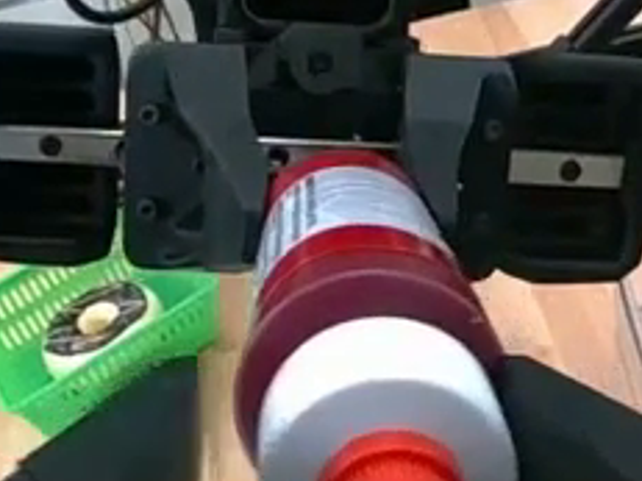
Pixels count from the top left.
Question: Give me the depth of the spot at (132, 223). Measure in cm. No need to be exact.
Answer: 23 cm.

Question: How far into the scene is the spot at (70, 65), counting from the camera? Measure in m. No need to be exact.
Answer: 0.23 m.

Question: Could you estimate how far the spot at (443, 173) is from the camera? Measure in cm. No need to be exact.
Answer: 21 cm.

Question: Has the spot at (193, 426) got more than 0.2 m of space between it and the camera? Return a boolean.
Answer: False

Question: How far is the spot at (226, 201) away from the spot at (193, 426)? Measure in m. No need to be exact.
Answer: 0.10 m.

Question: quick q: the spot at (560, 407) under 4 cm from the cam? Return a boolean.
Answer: False

